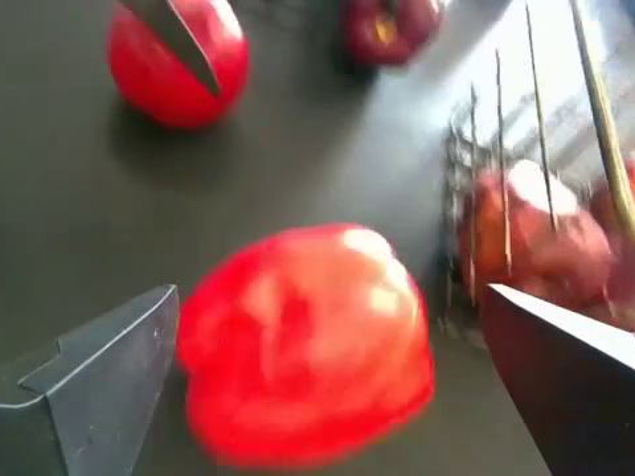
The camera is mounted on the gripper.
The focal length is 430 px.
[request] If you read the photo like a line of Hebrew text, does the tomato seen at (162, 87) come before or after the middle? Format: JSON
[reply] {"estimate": "after"}
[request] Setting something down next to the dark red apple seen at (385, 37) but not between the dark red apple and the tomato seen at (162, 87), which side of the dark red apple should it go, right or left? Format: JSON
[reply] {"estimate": "right"}
